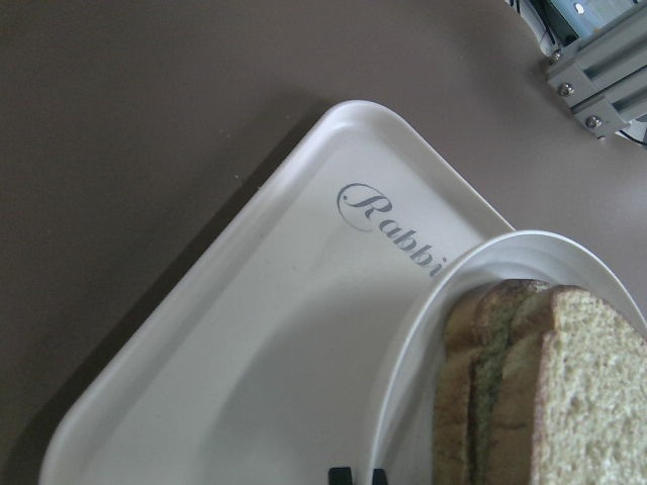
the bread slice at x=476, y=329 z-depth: 17.5 centimeters.
